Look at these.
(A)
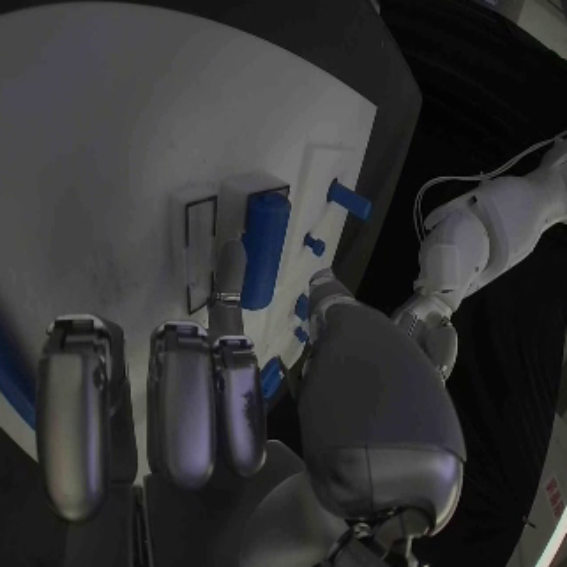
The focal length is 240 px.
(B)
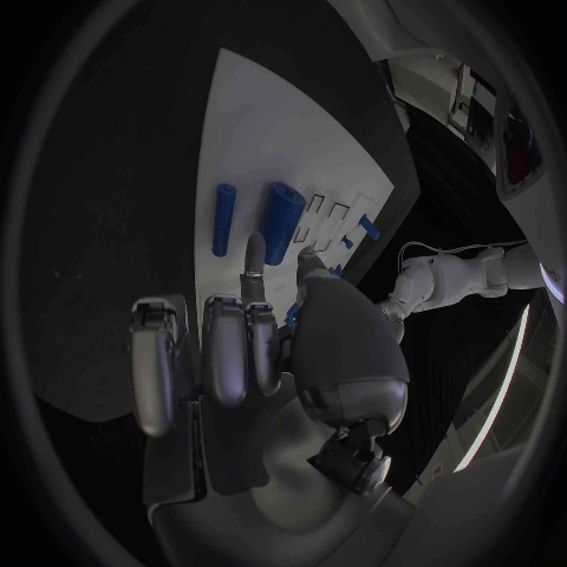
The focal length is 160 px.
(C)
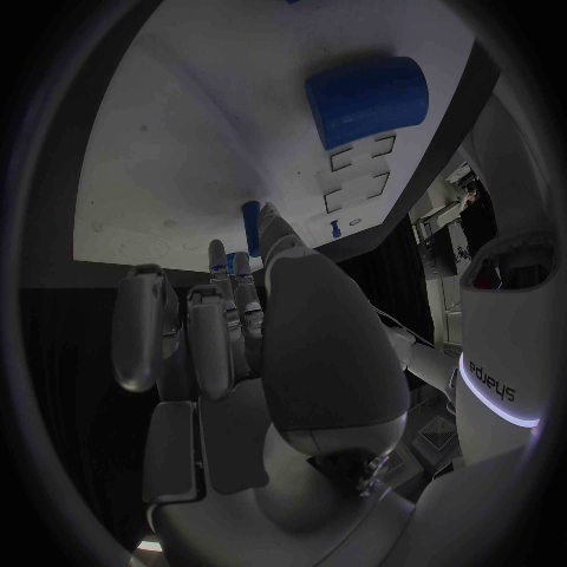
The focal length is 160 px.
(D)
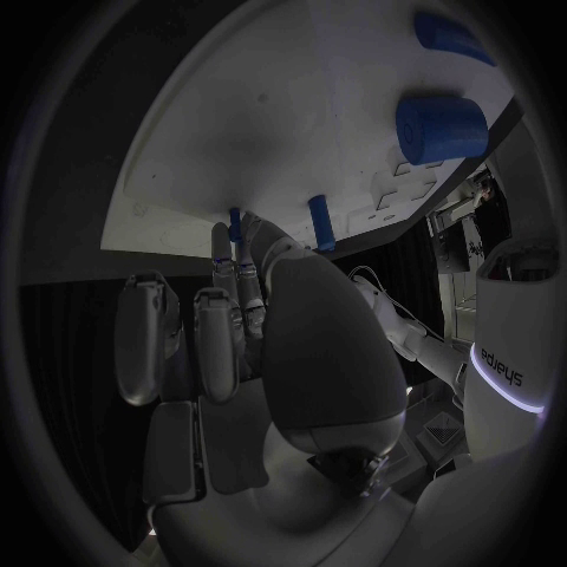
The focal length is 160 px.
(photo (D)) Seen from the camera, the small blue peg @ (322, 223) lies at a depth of 0.14 m.
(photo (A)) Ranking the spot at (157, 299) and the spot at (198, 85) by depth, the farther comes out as the spot at (157, 299).
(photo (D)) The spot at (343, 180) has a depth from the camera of 0.13 m.
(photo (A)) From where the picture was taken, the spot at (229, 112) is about 0.11 m away.
